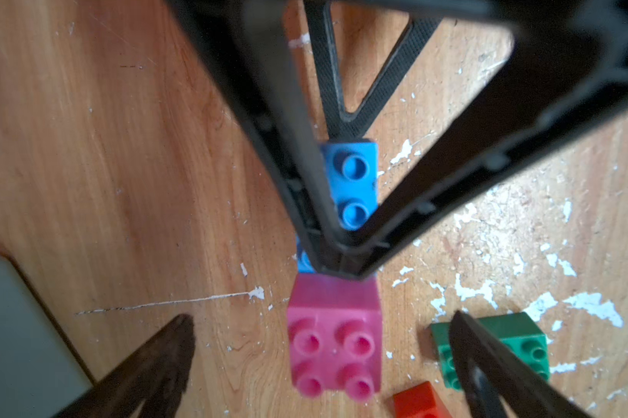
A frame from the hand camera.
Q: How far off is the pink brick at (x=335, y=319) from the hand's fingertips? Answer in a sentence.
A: From the end effector fingertips to the pink brick at (x=335, y=319) it is 1.3 cm.
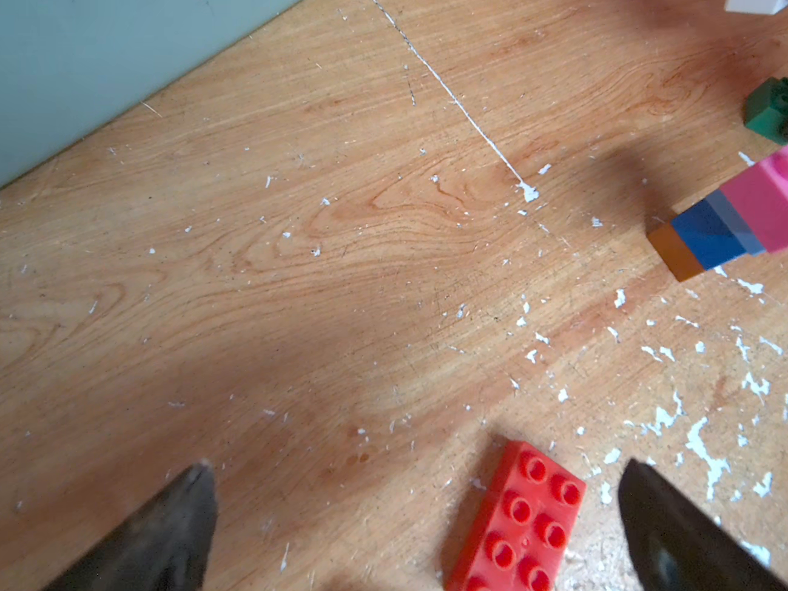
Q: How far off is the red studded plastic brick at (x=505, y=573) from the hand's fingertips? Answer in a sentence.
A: From the end effector fingertips to the red studded plastic brick at (x=505, y=573) it is 10.0 cm.
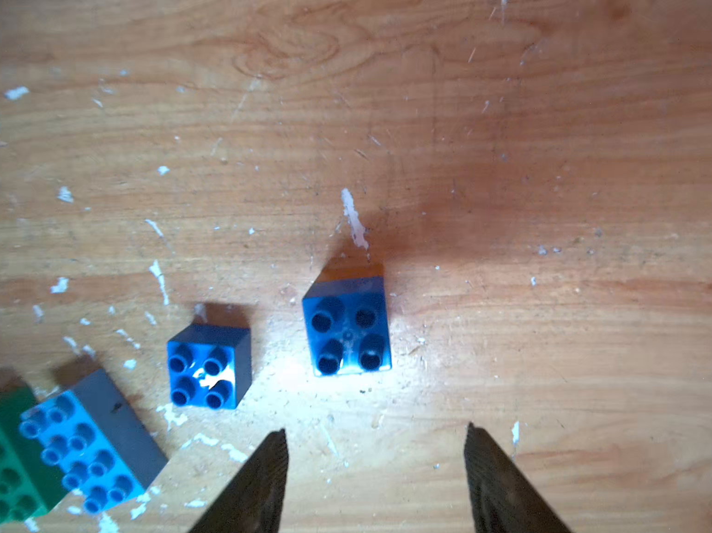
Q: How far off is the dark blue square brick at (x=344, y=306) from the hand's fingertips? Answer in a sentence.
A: From the end effector fingertips to the dark blue square brick at (x=344, y=306) it is 4.6 cm.
